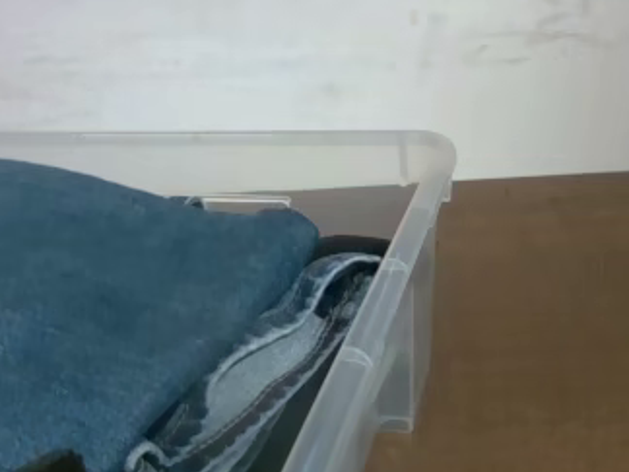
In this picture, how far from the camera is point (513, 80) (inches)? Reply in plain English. Point (513, 80) sits 22.1in from the camera.
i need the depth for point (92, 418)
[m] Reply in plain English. The estimated depth of point (92, 418) from the camera is 0.204m.
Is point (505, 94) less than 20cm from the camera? no
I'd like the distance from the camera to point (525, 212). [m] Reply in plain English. Point (525, 212) has a depth from the camera of 0.541m.
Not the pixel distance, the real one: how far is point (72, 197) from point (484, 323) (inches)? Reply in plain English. Going straight from point (72, 197) to point (484, 323) covers 10.1in.
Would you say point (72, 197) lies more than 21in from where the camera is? no
